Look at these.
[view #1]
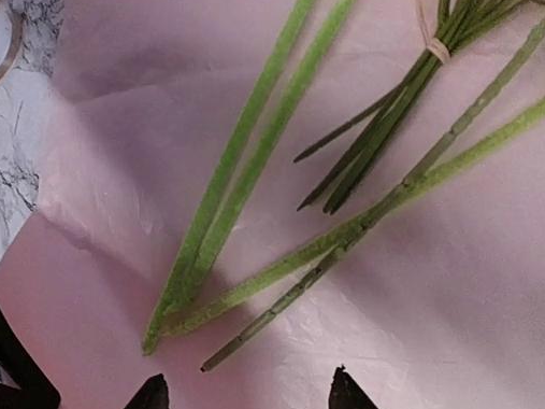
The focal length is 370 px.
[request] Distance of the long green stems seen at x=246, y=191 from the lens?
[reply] 17.4 cm.
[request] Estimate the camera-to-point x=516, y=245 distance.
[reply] 13.2 cm.
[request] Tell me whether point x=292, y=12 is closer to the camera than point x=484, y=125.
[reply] Nope.
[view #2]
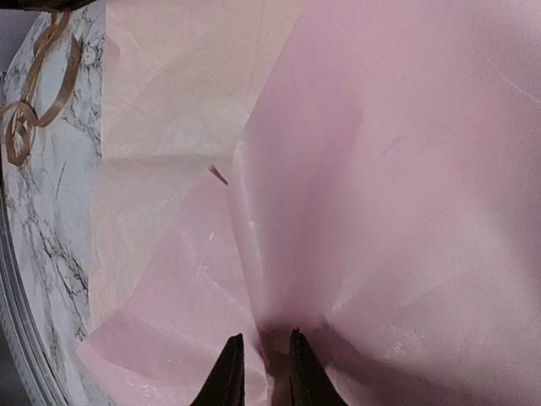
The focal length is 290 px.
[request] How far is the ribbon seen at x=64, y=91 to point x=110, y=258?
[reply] 15.5 cm.
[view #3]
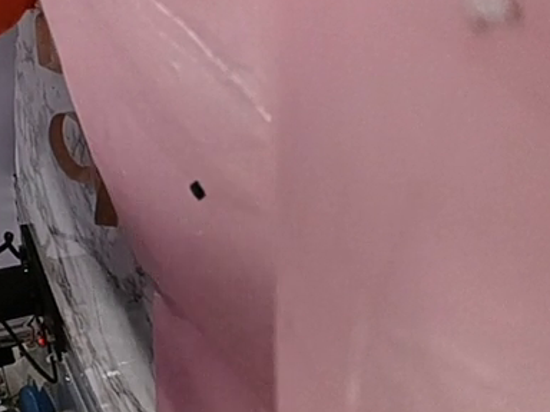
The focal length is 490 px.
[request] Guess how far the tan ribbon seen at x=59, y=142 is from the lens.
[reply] 32.6 cm.
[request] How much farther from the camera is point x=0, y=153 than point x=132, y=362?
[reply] 40.4 cm.
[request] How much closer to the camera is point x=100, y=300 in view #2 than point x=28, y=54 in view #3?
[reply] 30.0 cm.
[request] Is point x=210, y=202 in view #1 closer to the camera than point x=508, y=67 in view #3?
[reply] Nope.
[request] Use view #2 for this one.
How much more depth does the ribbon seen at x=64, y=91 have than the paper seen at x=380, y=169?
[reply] 10.8 cm.
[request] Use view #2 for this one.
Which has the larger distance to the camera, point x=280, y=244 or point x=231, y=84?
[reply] Point x=231, y=84.
